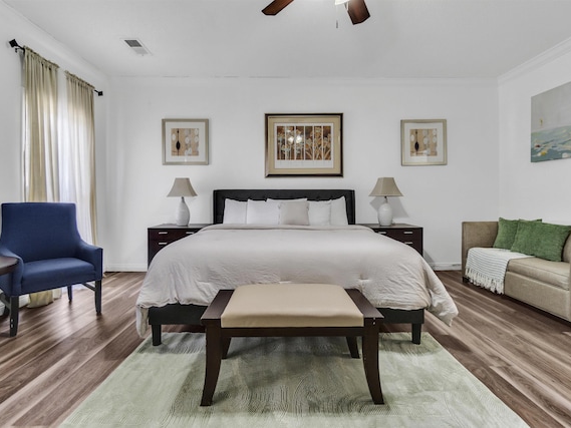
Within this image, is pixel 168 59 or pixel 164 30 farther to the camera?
pixel 168 59

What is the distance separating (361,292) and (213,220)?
2920 mm

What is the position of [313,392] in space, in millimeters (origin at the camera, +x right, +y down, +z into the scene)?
(145, 921, 1771)

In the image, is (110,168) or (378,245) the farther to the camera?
(110,168)

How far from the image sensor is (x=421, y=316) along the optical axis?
2313mm

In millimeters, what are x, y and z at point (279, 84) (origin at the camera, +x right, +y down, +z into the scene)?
(-84, -1818, 4833)

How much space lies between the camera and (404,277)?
2.30 metres

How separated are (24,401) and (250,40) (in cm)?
351

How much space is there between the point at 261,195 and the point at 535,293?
3.21m

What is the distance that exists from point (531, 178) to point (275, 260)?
3773mm

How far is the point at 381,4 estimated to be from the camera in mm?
2969

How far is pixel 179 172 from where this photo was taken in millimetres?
4867

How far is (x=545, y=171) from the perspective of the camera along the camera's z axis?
13.3 feet

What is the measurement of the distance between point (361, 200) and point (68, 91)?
3.86 metres

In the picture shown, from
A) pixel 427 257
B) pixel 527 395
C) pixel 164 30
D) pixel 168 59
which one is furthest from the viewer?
pixel 427 257

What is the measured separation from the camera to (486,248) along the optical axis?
4084mm

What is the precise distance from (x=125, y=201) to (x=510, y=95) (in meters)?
5.50

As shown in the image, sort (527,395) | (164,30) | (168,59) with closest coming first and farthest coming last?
(527,395), (164,30), (168,59)

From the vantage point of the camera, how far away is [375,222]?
4893 millimetres

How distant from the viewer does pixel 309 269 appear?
91.7 inches

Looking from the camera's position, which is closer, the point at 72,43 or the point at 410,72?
the point at 72,43

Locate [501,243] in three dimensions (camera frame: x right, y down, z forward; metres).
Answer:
(2.46, 0.33, 3.91)

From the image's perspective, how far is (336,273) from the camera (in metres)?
2.32
